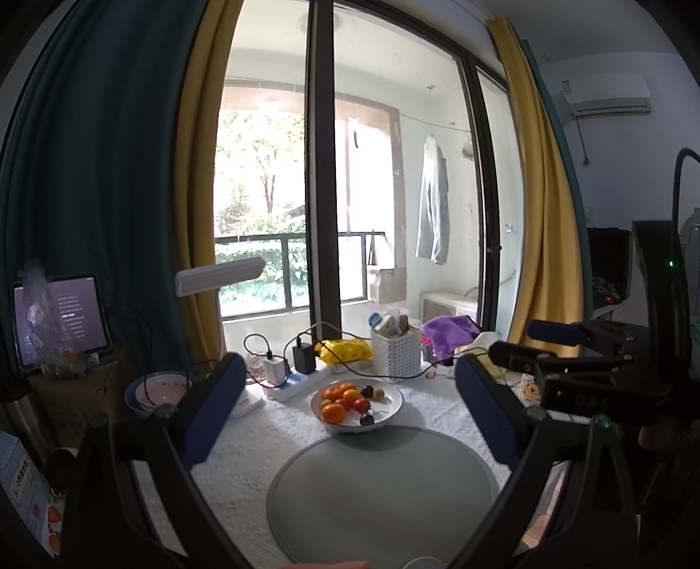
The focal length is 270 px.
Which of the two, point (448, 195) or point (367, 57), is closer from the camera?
point (367, 57)

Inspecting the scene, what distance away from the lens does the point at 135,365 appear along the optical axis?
1.495ft

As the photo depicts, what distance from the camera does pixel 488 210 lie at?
42.54 inches

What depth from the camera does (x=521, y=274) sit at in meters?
1.071

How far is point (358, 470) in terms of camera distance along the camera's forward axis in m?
0.329

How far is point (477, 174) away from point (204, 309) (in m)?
1.257

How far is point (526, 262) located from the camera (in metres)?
1.046

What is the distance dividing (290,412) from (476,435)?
1.191ft

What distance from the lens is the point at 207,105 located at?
383 mm

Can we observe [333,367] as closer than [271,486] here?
No

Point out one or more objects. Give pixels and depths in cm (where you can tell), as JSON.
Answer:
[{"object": "white plate", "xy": [390, 409]}, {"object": "round grey mat", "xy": [381, 490], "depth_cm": 28.4}]

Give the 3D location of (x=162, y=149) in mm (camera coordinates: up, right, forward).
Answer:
(250, -344, 366)

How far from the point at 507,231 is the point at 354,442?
1656mm

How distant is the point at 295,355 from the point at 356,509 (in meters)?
0.401

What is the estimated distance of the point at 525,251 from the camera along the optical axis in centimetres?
104.8

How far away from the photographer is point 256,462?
1.116ft

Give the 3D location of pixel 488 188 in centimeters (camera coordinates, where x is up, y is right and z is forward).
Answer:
(43.8, 65.6, 106.9)

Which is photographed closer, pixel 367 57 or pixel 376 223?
pixel 367 57
